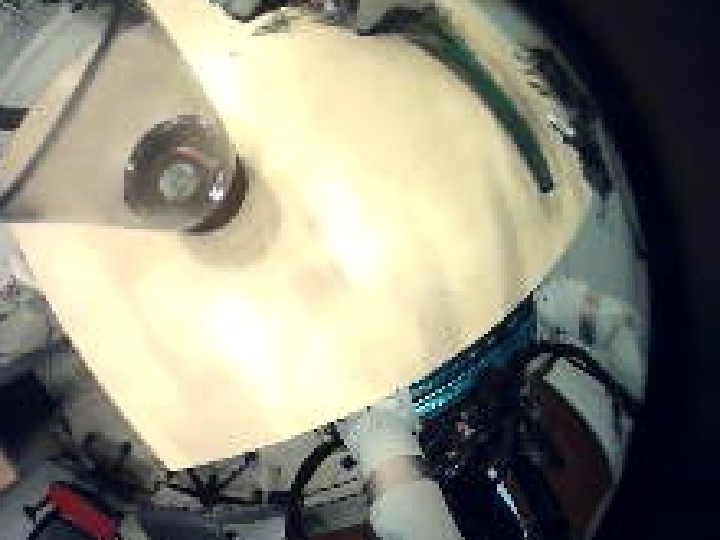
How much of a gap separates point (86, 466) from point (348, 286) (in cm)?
229.0

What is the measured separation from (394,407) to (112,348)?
0.464 metres

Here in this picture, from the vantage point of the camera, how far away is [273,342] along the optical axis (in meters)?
0.293

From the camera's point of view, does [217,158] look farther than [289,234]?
No

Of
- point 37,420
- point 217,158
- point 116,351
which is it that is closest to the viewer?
point 217,158

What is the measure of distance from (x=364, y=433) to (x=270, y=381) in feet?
0.571

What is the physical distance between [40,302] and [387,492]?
5.074ft

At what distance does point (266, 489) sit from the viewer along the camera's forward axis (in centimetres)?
109.9

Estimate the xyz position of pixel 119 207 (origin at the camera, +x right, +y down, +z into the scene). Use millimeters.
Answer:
(-103, -37, 76)

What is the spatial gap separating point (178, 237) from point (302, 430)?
332 millimetres

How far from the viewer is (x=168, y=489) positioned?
2.857 ft

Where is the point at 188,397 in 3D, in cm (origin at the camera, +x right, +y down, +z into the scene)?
(-22.8, 18.7, 26.0)

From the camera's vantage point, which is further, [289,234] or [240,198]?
[289,234]

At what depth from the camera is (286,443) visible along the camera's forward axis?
43.67 inches

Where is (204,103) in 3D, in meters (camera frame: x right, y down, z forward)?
(-0.076, -0.109, 0.118)

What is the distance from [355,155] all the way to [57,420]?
233.9 cm

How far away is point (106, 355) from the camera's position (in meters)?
0.209

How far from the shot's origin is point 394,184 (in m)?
0.326

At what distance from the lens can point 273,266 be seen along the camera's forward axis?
0.286 metres

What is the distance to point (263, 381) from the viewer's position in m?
0.294

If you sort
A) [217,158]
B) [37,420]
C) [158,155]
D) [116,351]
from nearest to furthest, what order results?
[158,155], [217,158], [116,351], [37,420]

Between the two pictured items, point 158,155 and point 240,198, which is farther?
point 240,198

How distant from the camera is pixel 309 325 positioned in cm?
30.6
